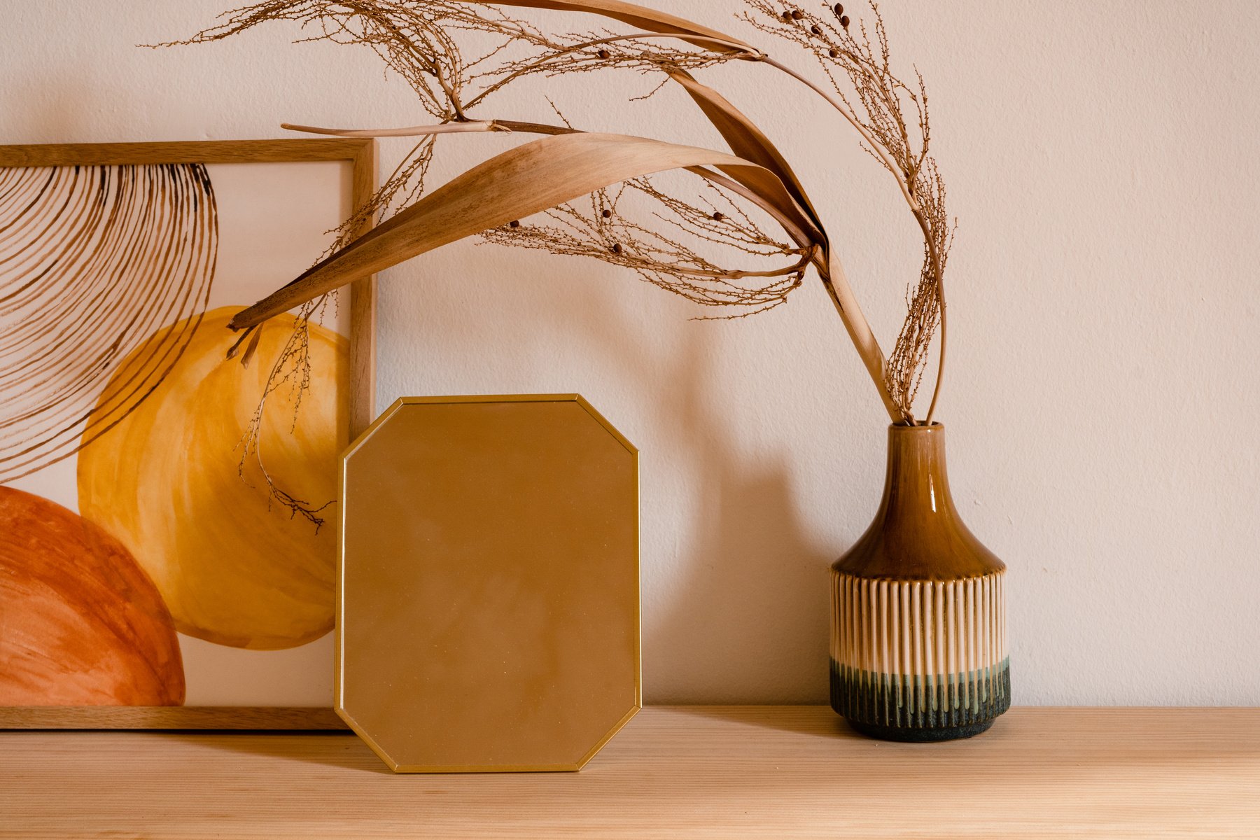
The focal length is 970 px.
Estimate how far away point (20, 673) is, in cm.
66.5
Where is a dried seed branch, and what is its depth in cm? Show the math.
Location: (666, 250)
Edge pixels: (484, 233), (804, 271)
Span in the image = sqrt((804 - 484)^2 + (271 - 233)^2) = 322 px
Actual span: about 22.8 cm
Distance from the camera = focal length * actual span / span in the image = 970 * 22.8 / 322 = 68.7 cm
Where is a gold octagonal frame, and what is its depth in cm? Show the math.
Location: (489, 583)
Edge pixels: (481, 768), (497, 398)
Span in the image = sqrt((497 - 481)^2 + (768 - 398)^2) = 370 px
Actual span: about 23.6 cm
Distance from the camera = focal length * actual span / span in the image = 970 * 23.6 / 370 = 61.9 cm
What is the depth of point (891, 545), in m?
0.623
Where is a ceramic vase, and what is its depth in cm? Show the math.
Location: (918, 611)
Edge pixels: (915, 427), (920, 739)
Span in the image = sqrt((920 - 915)^2 + (739 - 427)^2) = 312 px
Actual span: about 19.9 cm
Distance from the camera = focal length * actual span / span in the image = 970 * 19.9 / 312 = 61.9 cm
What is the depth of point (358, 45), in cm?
70.6
